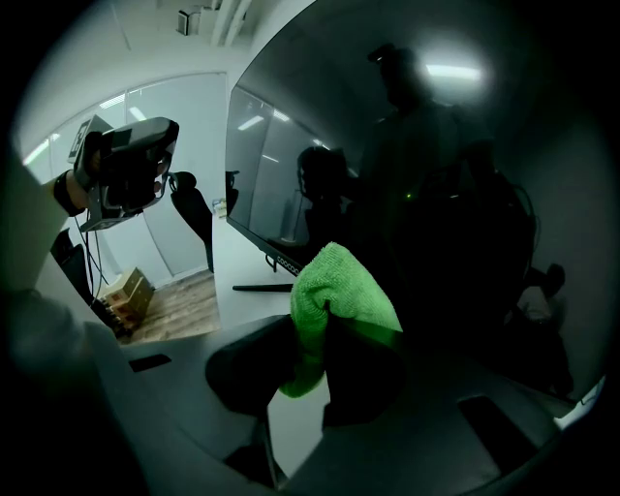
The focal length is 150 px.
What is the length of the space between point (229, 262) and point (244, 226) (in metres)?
0.201

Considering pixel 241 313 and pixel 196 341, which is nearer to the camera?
pixel 196 341

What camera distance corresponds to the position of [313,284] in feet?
0.310

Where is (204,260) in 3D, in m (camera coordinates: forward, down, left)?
(1.653, 0.192, 1.358)

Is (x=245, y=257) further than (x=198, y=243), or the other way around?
(x=198, y=243)

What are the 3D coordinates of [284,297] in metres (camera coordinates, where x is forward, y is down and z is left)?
(0.271, 0.102, 0.049)

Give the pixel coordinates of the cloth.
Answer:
[342,290]

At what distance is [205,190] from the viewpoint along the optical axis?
138.7 cm

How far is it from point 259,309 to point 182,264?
195.6 centimetres

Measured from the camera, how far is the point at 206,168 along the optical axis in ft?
4.278

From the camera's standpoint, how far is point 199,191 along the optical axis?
1.045 m

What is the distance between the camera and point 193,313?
106.7 cm

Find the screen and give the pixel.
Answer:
(436, 193)

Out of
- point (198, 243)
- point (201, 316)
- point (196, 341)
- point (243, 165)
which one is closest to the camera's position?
point (196, 341)

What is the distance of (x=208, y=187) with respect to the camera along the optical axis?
4.581ft

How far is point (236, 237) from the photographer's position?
55.2 cm

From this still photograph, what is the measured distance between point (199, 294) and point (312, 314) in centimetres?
173.9

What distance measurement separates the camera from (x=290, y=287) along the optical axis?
0.928ft

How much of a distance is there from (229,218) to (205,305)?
129.3 centimetres
